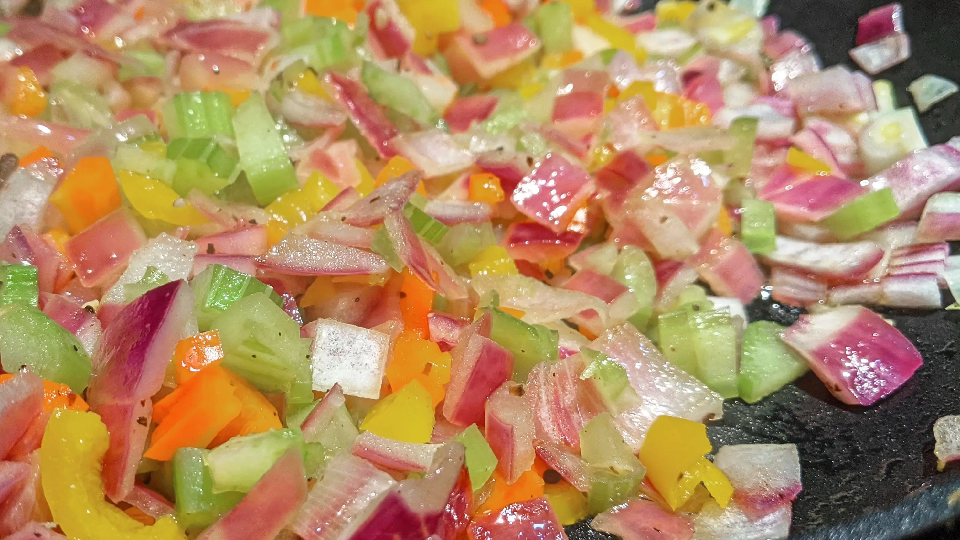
Question: When you look at this photo, can you tell me which of the two, the red onion piece at x=855, y=352 or the yellow pepper piece at x=91, y=503, is positioned farther away from the camera that took it? Reply in plain English.
Answer: As for the red onion piece at x=855, y=352 and the yellow pepper piece at x=91, y=503, the farther away is the red onion piece.

Question: What's the front-to-back distance from the surface at x=563, y=474 to the surface at x=592, y=135, relative to the camera? Reply in plain English.
Answer: The range offset of the surface at x=592, y=135 beyond the surface at x=563, y=474 is 0.053 m.

Question: Tell me which of the surface at x=324, y=389 and the surface at x=729, y=244 is more distant from the lens. Reply in plain English.
Answer: Measured from the camera, the farther of the surface at x=324, y=389 and the surface at x=729, y=244 is the surface at x=729, y=244.

Question: Calculate the distance from the orange bell pepper piece at x=88, y=193 to the red onion piece at x=855, y=352. Reply in plain English.
Answer: Straight-line distance, the orange bell pepper piece at x=88, y=193 to the red onion piece at x=855, y=352: 0.138 m.

Question: What's the depth to the orange bell pepper piece at x=88, y=193? Reply in plain English.
Answer: In this image, the depth of the orange bell pepper piece at x=88, y=193 is roughly 0.198 m.

